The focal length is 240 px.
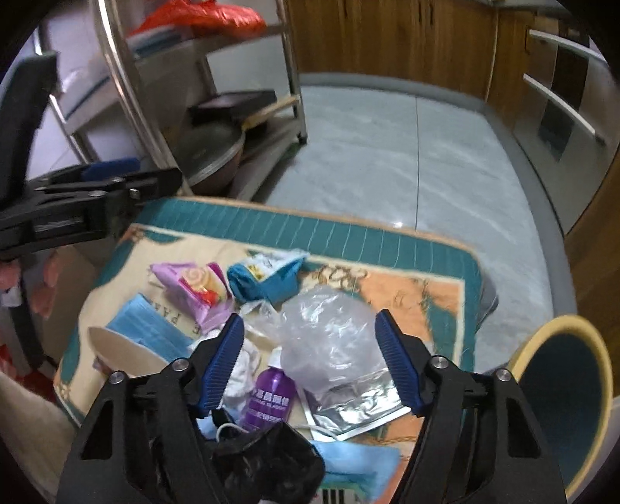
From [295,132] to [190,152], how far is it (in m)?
0.396

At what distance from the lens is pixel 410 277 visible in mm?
224

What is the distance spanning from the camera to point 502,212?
0.554 meters

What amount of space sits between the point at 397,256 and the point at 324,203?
41.9cm

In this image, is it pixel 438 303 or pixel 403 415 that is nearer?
pixel 403 415

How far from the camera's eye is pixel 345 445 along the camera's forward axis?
0.130m

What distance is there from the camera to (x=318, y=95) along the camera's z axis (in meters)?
1.152

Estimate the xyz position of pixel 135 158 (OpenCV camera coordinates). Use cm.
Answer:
(-16.6, -9.3, 16.7)

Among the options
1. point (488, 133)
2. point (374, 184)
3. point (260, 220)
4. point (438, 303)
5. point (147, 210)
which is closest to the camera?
point (438, 303)

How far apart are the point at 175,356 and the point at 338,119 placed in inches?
41.68

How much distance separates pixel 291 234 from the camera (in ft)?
0.896

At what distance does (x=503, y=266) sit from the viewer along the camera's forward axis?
46.0cm

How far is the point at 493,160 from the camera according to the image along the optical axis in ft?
2.325

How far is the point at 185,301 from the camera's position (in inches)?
7.81

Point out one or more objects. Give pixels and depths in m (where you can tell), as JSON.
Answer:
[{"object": "crumpled black plastic bag", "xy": [267, 465]}, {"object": "round bin", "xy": [562, 399]}, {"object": "small purple bottle", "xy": [267, 396], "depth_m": 0.158}, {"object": "crumpled clear plastic bag", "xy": [329, 330]}, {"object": "flat silver foil pouch", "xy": [349, 411], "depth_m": 0.156}]

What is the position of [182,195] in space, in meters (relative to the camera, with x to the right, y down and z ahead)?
(-0.212, -0.102, 0.345)

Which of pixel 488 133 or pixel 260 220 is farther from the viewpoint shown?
pixel 488 133

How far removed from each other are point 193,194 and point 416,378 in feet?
1.346
